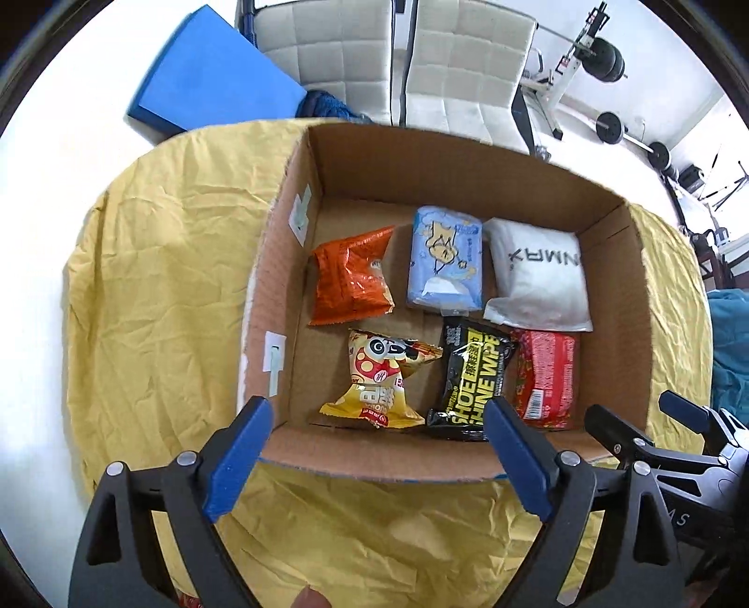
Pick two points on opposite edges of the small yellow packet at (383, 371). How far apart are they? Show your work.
Physical size ≈ 6.7 cm
Endpoints: (370, 421), (392, 338)
Size in the image = √((392 - 370)² + (421 - 338)²) = 86 px
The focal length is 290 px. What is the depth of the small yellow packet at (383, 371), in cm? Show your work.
Depth = focal length × physical size / size in the image = 290 × 6.7 / 86 = 22.6 cm
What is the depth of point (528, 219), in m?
0.28
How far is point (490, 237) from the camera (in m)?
0.26
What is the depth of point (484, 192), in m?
0.25
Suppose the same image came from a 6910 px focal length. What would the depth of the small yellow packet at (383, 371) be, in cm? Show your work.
Depth = focal length × physical size / size in the image = 6910 × 6.7 / 86 = 538.3 cm
